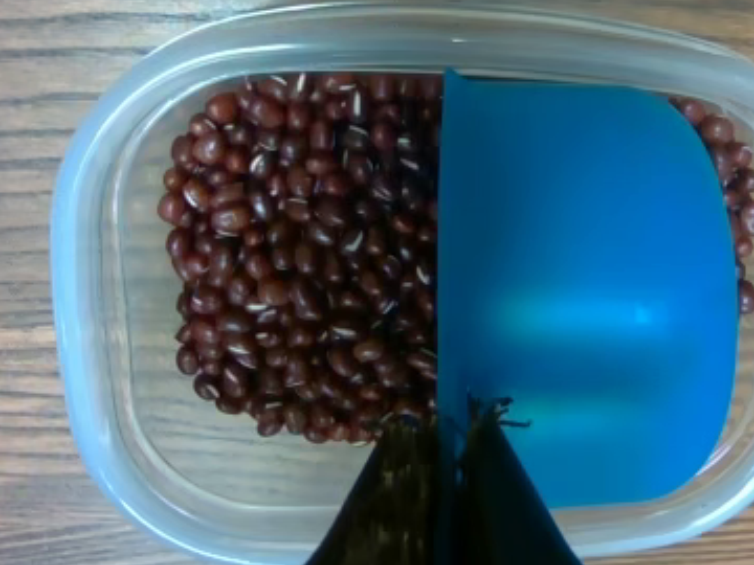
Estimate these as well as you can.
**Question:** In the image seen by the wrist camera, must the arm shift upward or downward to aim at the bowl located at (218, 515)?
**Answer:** Down

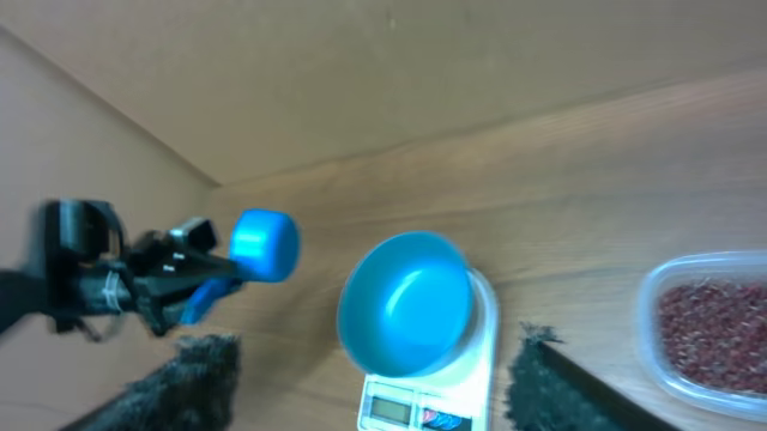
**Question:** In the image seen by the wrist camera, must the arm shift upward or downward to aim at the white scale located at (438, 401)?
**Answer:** Down

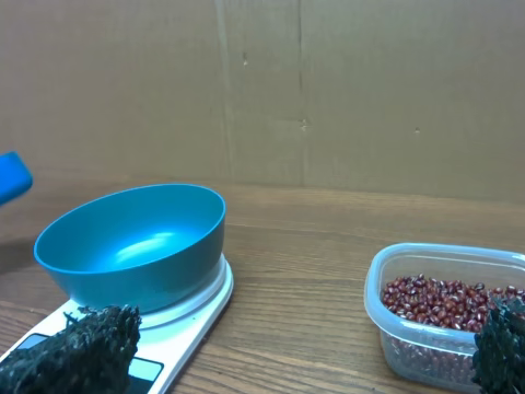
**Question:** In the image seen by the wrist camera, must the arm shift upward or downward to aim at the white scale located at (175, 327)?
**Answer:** Down

